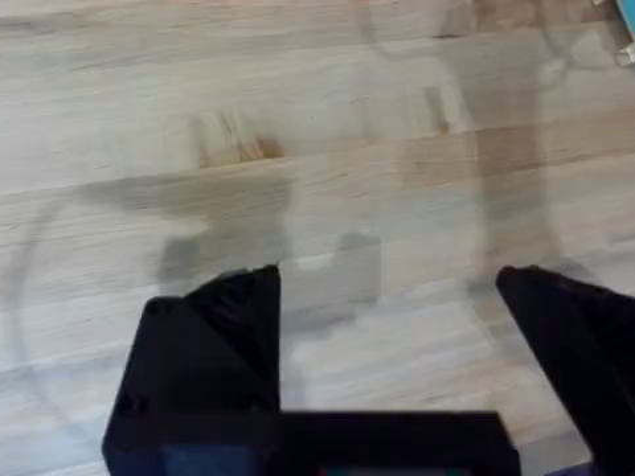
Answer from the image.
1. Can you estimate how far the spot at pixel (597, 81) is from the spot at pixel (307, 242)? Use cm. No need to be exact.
~34 cm
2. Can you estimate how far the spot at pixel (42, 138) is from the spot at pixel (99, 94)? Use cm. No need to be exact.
~6 cm
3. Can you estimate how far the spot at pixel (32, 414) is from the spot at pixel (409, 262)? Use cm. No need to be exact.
~35 cm
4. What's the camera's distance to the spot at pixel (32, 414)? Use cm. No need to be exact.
~37 cm
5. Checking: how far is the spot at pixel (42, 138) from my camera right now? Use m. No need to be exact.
~0.37 m
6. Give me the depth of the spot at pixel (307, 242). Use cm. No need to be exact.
~43 cm
